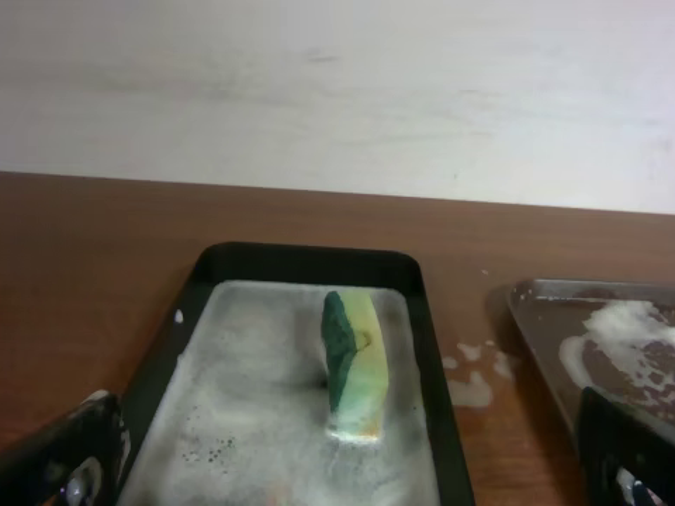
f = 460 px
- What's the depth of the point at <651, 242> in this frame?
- about 550 mm
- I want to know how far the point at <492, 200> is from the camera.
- about 626 mm
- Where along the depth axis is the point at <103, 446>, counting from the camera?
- about 88 mm
